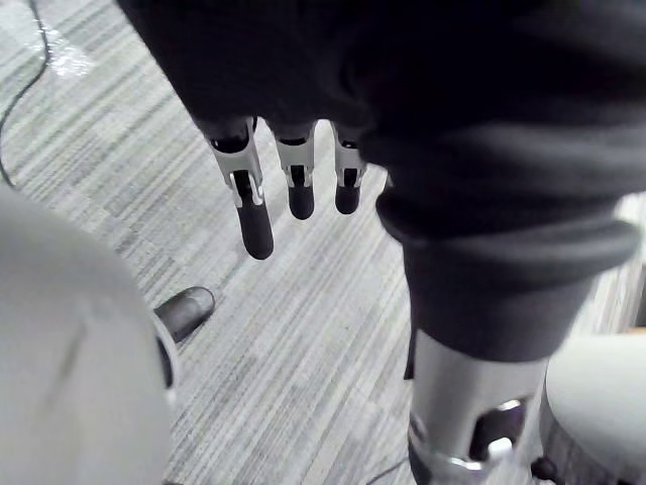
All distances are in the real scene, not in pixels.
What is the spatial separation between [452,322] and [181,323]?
547 mm

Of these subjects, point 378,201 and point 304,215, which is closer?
point 378,201

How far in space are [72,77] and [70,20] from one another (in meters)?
0.112

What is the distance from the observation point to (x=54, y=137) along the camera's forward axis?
0.530 m

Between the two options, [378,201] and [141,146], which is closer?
[378,201]

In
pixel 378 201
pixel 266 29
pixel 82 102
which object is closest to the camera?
pixel 266 29

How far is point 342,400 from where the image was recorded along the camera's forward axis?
2.115 ft

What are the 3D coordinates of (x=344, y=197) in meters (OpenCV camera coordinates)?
(0.006, -0.028, 0.149)

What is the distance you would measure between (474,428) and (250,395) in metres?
0.569

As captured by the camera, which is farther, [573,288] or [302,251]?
[302,251]

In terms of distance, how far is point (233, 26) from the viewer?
6.3 cm

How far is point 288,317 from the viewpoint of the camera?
0.605 m

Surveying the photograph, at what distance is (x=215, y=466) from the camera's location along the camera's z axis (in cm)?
55.8

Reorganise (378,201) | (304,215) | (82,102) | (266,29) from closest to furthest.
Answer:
(266,29) < (378,201) < (304,215) < (82,102)

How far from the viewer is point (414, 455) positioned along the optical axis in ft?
0.331

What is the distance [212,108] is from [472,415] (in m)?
0.109

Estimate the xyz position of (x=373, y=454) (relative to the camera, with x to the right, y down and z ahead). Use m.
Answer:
(0.089, 0.418, 0.662)

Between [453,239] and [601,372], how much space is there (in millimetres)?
1168

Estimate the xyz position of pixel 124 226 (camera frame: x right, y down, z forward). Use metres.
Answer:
(-0.363, -0.051, 0.546)

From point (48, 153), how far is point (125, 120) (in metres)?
0.133

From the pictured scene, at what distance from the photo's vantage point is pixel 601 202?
57mm

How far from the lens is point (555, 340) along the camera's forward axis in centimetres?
7.3

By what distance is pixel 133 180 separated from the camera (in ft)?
1.827
